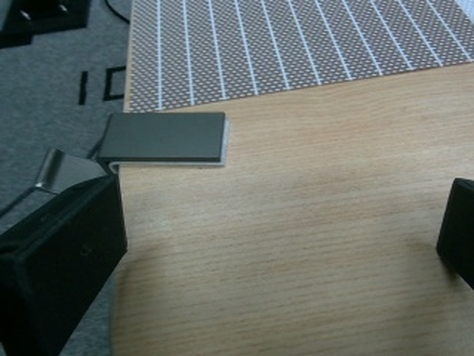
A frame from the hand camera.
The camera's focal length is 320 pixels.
> Range to the grey clamp plate?
~0.116 m.
> Can you estimate how long the grey clamp plate is?
~0.046 m.
